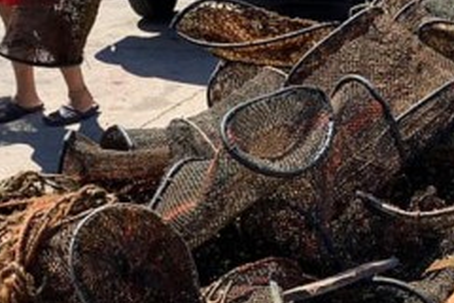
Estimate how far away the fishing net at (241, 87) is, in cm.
476.2
